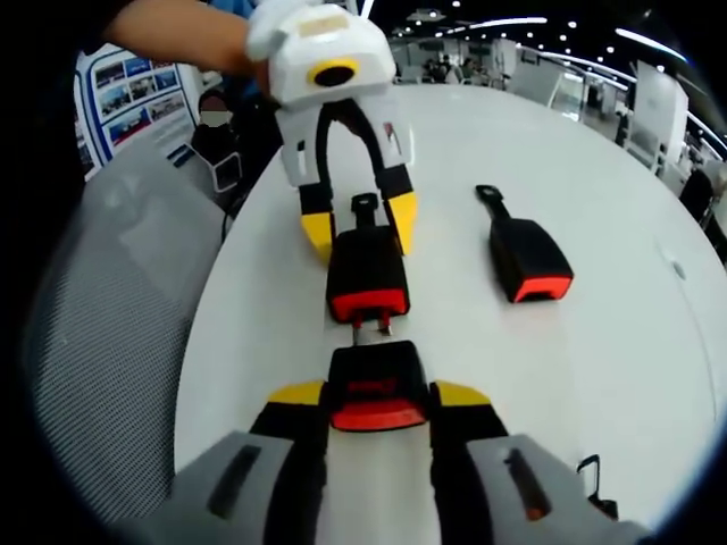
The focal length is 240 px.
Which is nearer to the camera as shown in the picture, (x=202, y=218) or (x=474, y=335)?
(x=474, y=335)

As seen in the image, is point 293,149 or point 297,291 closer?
point 293,149

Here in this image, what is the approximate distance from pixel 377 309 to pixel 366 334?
0.020 metres

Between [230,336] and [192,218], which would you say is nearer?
[230,336]

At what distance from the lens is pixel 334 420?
0.329ft

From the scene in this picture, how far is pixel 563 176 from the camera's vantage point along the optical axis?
0.849 ft

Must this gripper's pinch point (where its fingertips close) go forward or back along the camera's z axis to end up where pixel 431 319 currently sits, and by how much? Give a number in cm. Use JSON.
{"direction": "forward", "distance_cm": 2.7}

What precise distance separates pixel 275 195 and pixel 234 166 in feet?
4.952

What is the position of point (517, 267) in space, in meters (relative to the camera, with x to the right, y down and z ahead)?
(0.094, -0.007, 0.136)

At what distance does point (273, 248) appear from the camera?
0.730 feet

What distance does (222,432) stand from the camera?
113 mm

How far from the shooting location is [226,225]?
27.0 centimetres

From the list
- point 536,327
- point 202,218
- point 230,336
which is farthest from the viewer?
point 202,218

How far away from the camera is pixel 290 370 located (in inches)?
5.54

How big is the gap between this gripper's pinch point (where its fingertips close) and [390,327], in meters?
0.039

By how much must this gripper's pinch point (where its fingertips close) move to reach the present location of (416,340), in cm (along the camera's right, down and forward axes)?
(2.3, -2.3, 1.9)

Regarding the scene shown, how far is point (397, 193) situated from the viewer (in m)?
0.165

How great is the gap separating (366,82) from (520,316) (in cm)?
18.5

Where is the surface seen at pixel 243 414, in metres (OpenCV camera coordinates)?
(-0.084, 0.090, 0.122)

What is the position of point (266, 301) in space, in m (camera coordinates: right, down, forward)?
(-0.086, 0.019, 0.181)

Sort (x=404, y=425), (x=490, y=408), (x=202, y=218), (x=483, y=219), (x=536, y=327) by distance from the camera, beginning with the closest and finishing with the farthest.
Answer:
(x=490, y=408)
(x=404, y=425)
(x=536, y=327)
(x=483, y=219)
(x=202, y=218)

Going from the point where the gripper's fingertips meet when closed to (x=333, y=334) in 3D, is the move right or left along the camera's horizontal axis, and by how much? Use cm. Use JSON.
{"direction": "left", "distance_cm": 3.0}

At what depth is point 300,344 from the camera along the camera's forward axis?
153 millimetres

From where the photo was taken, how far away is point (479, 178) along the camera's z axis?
0.849ft

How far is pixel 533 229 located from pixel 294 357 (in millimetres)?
198

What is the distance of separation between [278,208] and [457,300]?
9.08 inches

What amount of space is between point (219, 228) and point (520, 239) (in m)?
0.327
